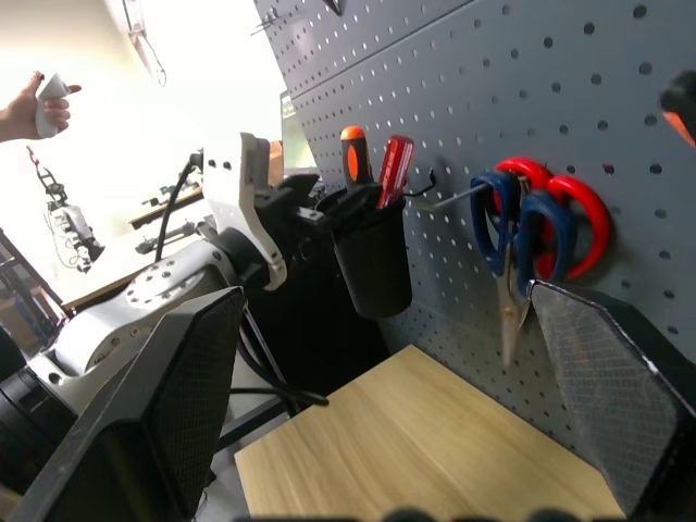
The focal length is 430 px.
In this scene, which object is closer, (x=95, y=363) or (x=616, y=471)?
(x=616, y=471)

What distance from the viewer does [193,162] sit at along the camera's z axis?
1.014 ft

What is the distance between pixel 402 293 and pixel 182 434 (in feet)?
1.157

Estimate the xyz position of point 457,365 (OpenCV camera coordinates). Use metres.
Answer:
(0.141, 0.127, 0.528)

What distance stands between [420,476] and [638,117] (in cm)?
36.1

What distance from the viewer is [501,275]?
1.049 feet

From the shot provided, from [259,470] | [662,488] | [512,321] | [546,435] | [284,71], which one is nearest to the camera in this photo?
[662,488]

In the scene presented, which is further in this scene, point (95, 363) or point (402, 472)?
point (402, 472)

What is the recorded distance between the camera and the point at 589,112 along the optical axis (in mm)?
223

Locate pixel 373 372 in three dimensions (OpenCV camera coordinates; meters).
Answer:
(0.044, 0.154, 0.605)

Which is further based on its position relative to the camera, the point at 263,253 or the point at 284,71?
the point at 284,71

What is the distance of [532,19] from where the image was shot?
227 millimetres

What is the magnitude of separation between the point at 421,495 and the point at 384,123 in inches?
13.98

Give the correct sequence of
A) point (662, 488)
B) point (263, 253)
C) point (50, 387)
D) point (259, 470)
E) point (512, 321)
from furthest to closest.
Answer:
point (259, 470)
point (512, 321)
point (263, 253)
point (50, 387)
point (662, 488)

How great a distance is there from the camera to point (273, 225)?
296mm

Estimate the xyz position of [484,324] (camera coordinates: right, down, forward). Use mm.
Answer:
(142, 61, 427)

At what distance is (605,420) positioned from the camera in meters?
0.077

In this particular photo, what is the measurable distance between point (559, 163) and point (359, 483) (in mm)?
360

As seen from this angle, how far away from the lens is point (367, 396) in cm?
56.1

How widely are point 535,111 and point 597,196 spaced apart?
61mm

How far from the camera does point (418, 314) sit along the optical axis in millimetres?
566

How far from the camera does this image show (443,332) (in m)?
0.524

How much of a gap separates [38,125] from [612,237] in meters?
0.938
